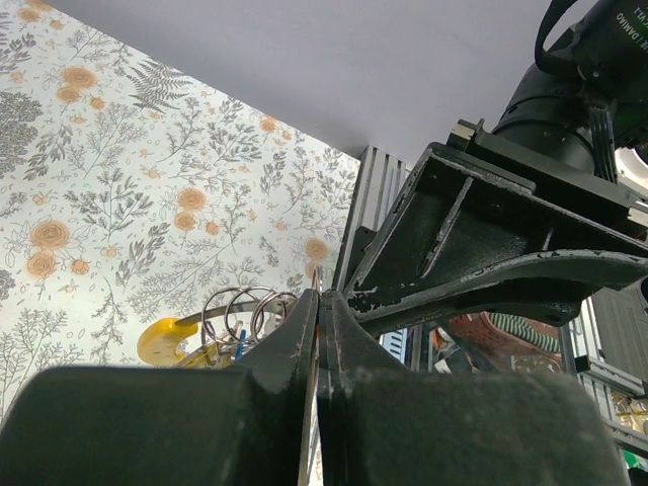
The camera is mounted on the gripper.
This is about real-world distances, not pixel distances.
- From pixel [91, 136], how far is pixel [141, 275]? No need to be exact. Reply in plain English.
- 23 centimetres or so.
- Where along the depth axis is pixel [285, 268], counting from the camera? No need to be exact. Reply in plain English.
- About 59 centimetres from the camera.
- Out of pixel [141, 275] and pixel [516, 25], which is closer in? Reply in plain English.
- It looks like pixel [141, 275] is nearer.
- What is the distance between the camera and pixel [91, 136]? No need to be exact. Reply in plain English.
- Close to 56 centimetres.
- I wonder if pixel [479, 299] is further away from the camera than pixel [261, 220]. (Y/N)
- N
